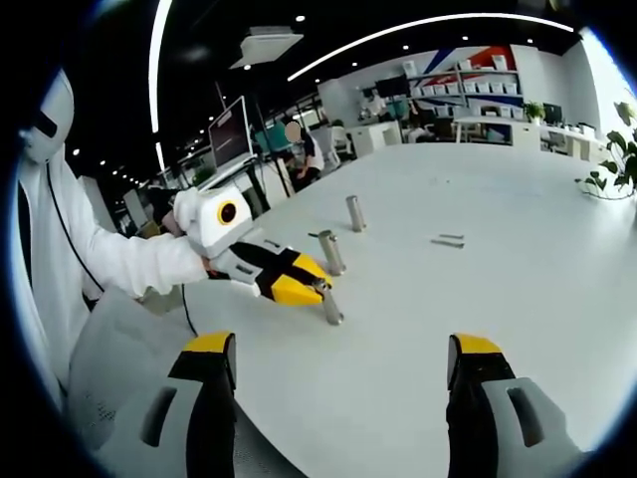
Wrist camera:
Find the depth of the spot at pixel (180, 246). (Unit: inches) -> 9.1 in
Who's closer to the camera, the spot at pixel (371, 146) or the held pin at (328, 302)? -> the held pin at (328, 302)
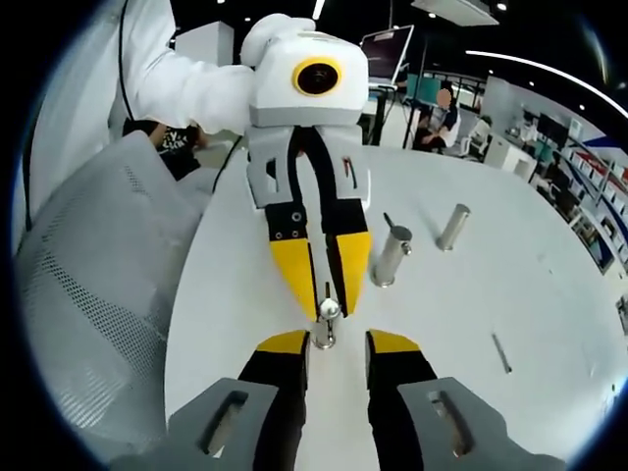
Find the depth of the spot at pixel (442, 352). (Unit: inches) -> 5.8 in
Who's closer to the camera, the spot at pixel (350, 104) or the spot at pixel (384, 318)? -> the spot at pixel (350, 104)
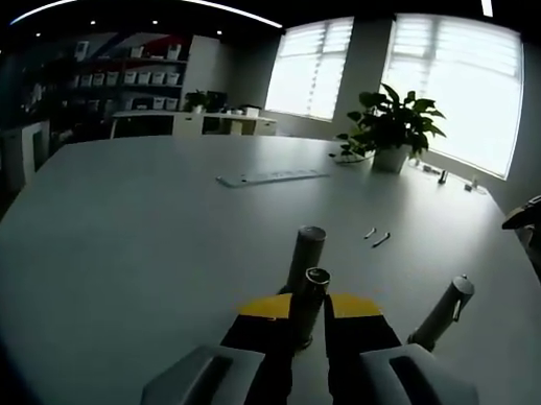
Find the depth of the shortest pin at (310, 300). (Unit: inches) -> 4.3 in
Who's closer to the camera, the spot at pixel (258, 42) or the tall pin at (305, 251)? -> the tall pin at (305, 251)
